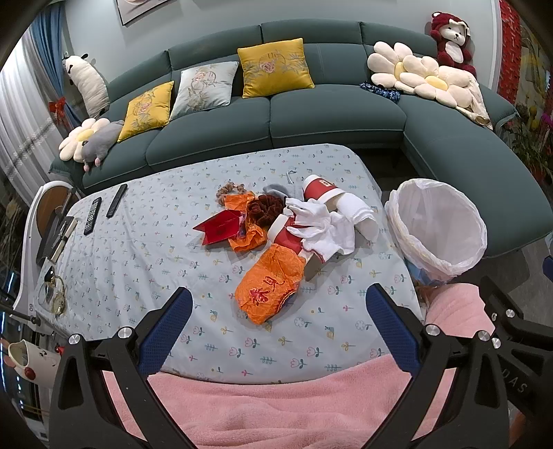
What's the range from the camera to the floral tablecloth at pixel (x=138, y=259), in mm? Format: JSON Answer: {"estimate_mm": 431}
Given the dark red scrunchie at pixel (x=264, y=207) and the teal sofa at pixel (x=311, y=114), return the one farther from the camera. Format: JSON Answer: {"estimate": "teal sofa"}
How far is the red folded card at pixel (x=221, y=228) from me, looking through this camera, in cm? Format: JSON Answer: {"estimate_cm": 43.5}
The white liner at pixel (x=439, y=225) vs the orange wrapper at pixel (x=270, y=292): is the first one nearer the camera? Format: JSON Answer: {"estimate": false}
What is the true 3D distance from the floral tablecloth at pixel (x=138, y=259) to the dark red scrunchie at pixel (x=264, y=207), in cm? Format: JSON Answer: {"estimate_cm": 33.1}
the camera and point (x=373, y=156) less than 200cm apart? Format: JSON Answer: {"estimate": true}
